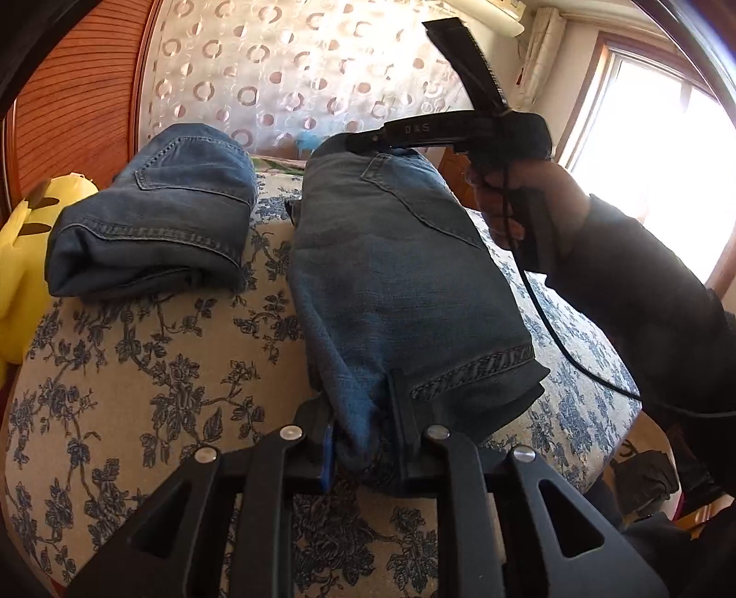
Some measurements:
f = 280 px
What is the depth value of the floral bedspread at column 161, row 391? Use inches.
It's about 4.8 inches away.
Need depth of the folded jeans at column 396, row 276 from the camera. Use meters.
Maybe 0.137 meters.
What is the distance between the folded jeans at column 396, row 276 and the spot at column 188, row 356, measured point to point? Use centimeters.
Just about 12.9 centimeters.
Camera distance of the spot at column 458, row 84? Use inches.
Its depth is about 63.3 inches.
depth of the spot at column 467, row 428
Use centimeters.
Approximately 13.2 centimeters.
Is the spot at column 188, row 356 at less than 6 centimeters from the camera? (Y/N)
N
